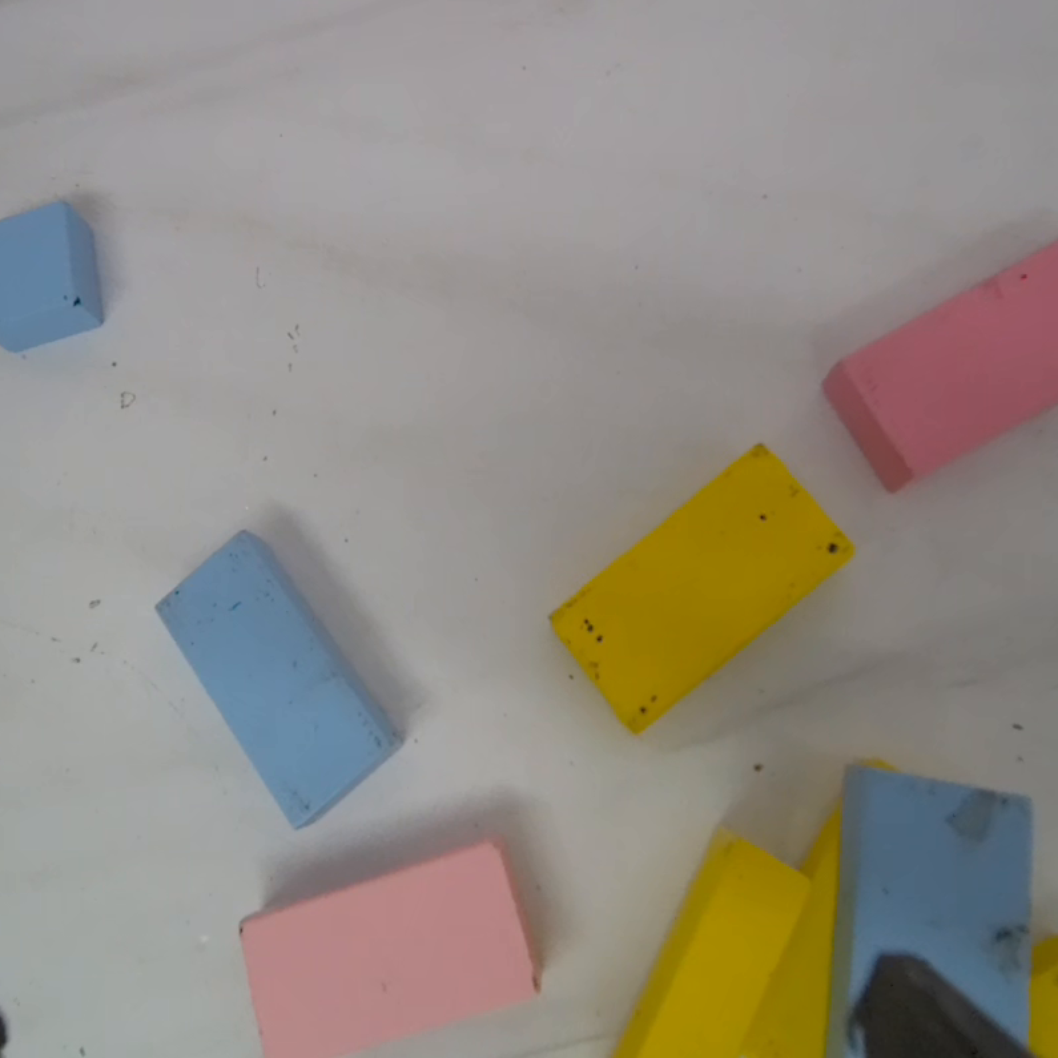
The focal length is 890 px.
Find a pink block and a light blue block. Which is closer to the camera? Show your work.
Pink block: pixel (1053, 322), depth ≈ 19.5 cm
Light blue block: pixel (33, 250), depth ≈ 24.5 cm
Depths: 19.5 < 24.5
Closer: pink block
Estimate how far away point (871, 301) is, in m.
0.22
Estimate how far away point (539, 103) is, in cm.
24.6
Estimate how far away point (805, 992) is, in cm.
17.1
